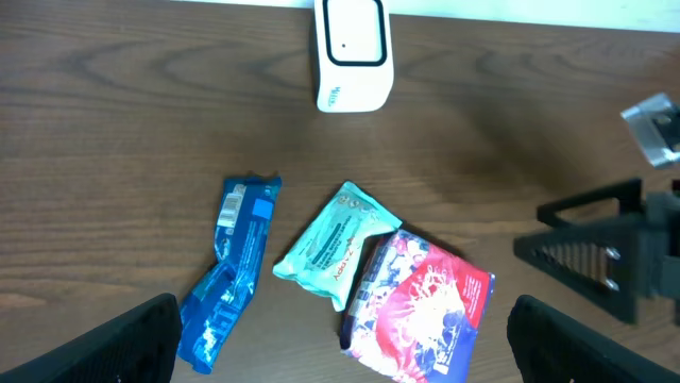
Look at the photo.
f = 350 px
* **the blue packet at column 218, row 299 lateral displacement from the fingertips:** Left by 11.1 centimeters
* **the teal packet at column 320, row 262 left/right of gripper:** Left
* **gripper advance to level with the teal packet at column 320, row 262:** 21.0 centimeters
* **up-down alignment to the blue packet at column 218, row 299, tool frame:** Down by 15.0 centimeters
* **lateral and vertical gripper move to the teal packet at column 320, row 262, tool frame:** Left by 2.3 centimeters, then down by 14.3 centimeters
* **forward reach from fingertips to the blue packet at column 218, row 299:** 16.4 centimeters
